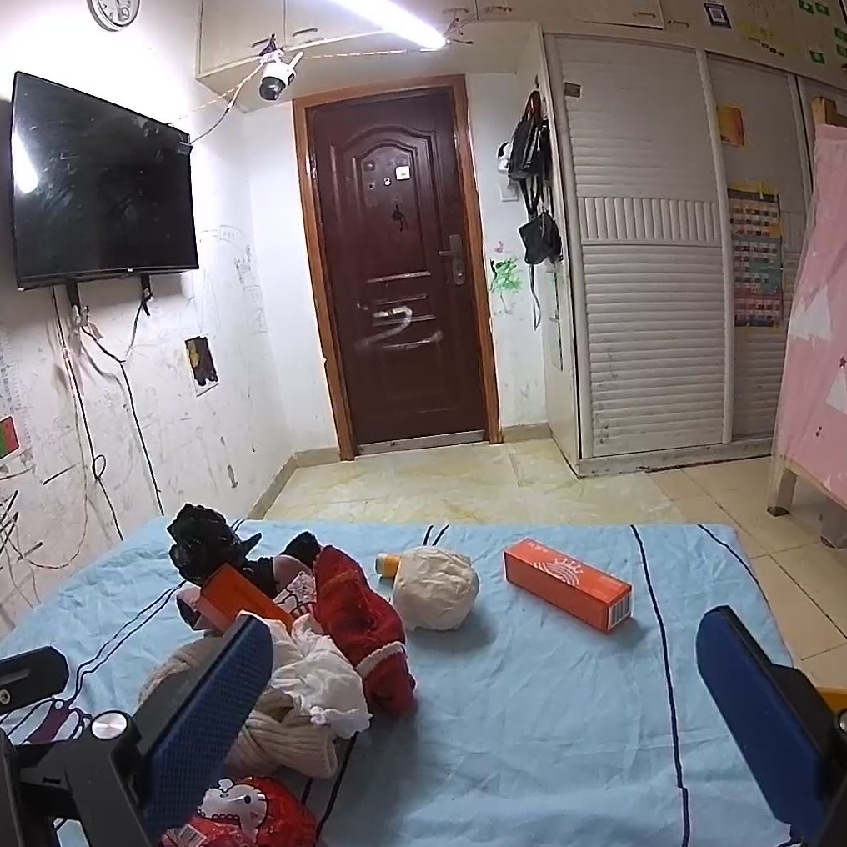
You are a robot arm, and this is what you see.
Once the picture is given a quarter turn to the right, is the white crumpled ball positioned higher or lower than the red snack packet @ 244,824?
Lower
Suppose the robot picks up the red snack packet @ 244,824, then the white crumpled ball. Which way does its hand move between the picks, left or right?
Right
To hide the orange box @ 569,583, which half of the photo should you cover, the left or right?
Right
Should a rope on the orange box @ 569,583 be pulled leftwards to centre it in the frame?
Yes
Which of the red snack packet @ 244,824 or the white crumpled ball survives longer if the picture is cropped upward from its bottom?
The white crumpled ball
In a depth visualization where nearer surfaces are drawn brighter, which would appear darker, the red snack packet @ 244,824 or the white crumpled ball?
The white crumpled ball
